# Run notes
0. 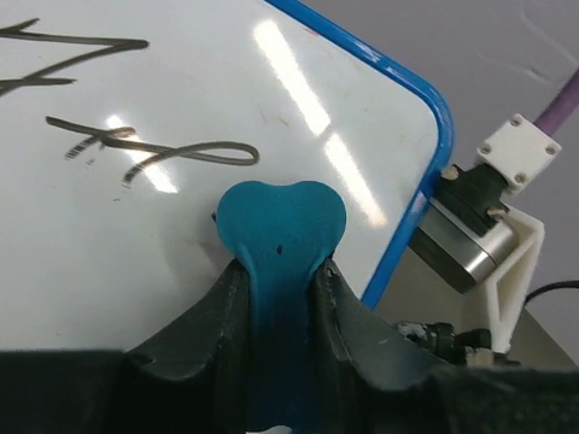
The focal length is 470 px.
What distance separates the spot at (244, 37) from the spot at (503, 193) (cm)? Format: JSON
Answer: {"result_cm": 10.1}
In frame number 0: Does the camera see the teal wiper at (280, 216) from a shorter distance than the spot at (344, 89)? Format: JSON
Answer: {"result": true}
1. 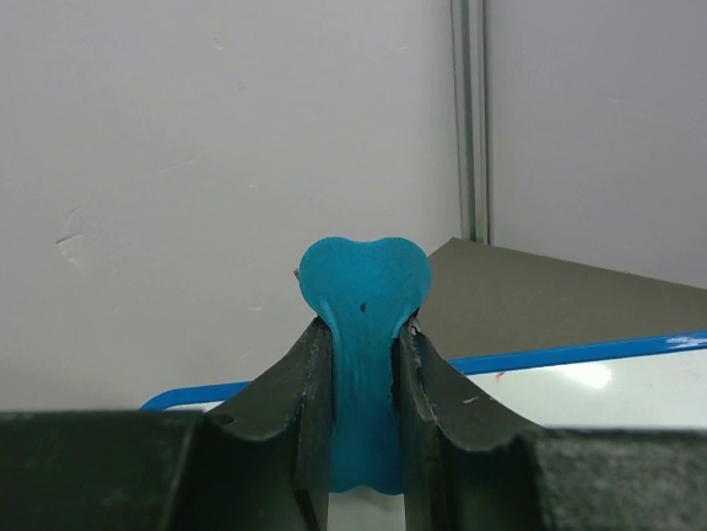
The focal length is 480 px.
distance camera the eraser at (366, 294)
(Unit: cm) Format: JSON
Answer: {"result_cm": 12.6}
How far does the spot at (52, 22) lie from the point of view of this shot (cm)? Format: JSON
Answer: {"result_cm": 24.3}
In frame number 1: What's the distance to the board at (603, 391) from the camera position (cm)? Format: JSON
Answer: {"result_cm": 14.9}
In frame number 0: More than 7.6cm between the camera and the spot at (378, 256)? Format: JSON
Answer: {"result": true}
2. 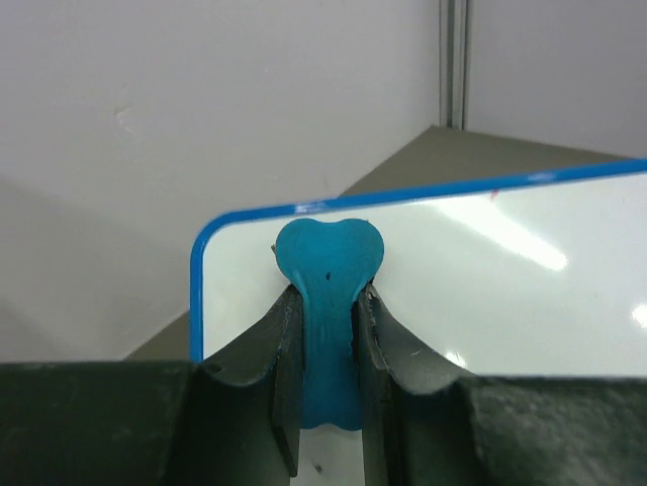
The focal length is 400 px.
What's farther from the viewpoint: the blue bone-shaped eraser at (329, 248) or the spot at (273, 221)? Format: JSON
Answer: {"result": "spot at (273, 221)"}
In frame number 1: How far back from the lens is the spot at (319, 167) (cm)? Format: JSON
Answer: {"result_cm": 40.0}
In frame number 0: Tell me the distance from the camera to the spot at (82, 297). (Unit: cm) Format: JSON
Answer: {"result_cm": 14.6}
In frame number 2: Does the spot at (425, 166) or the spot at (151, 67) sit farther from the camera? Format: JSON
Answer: {"result": "spot at (425, 166)"}
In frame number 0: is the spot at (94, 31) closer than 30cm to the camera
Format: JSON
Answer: {"result": true}
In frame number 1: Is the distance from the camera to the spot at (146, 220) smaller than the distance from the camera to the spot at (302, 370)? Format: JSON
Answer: {"result": false}
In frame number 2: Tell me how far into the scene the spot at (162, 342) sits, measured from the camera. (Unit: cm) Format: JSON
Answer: {"result_cm": 33.1}
